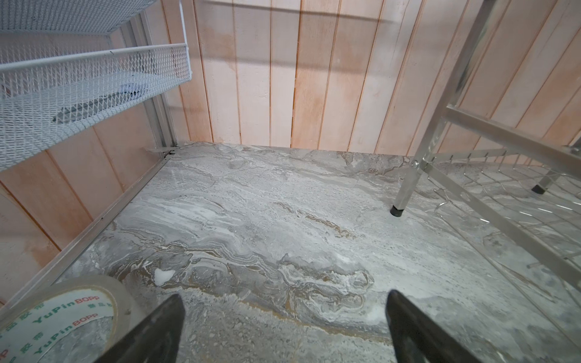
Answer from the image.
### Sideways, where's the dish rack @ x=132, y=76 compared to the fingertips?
184 millimeters to the left

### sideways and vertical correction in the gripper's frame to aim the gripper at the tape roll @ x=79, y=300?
165 millimeters to the left, 63 millimeters down

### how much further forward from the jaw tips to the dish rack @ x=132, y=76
Approx. 222 millimeters

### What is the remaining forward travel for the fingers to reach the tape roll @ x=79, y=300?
Approx. 49 millimeters

